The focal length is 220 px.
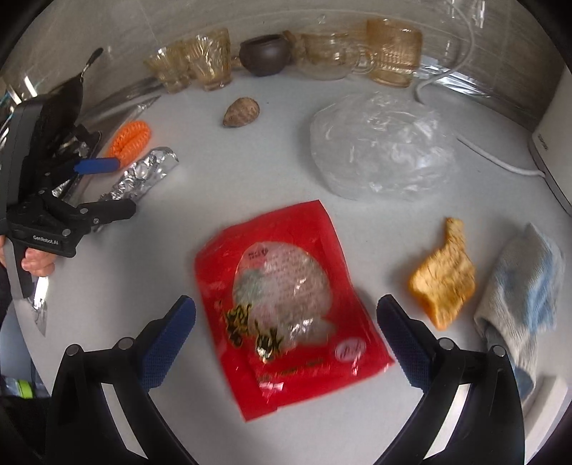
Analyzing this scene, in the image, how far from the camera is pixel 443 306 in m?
0.094

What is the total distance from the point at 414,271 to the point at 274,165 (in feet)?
0.423

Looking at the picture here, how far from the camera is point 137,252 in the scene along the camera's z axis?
0.509 feet

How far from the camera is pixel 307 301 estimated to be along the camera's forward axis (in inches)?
4.53

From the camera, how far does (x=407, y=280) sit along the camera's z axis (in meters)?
0.117

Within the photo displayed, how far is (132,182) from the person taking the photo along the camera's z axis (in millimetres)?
187

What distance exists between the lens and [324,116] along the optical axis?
0.527 ft

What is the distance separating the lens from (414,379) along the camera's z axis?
60mm

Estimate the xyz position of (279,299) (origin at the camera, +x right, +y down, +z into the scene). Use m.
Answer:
(-0.004, 0.035, 0.116)

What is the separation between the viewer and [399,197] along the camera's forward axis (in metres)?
0.140

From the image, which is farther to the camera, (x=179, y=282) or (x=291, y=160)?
(x=291, y=160)

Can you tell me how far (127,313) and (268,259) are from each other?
12.5 cm

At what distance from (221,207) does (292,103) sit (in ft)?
0.471

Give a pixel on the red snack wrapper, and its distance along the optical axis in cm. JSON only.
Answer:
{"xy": [286, 304], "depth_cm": 11.5}

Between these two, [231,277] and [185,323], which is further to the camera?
[231,277]

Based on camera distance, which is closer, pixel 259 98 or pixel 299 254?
pixel 299 254

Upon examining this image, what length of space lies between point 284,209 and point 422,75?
0.303 meters

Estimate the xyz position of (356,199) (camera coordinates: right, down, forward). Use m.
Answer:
(0.049, -0.025, 0.146)
